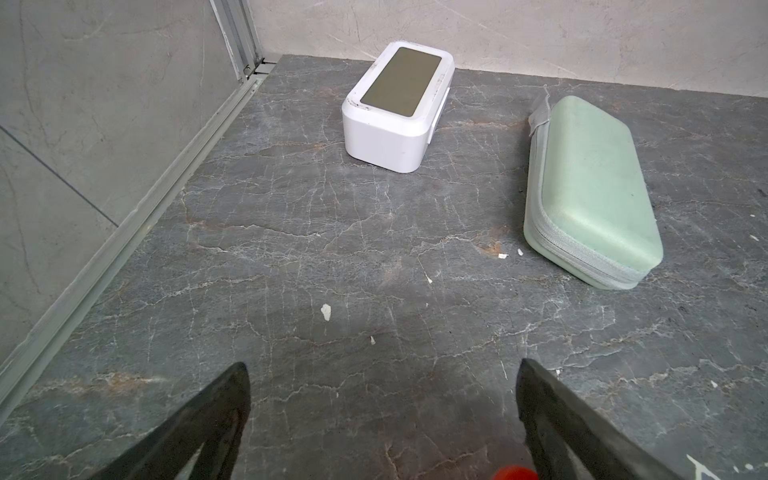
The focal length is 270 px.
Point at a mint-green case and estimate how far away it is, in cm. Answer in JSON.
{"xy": [590, 227], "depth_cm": 15.8}
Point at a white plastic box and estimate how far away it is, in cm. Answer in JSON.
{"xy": [396, 101], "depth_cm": 22.6}
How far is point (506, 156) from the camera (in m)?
0.26
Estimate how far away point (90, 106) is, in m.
0.23
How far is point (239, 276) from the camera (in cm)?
18.3
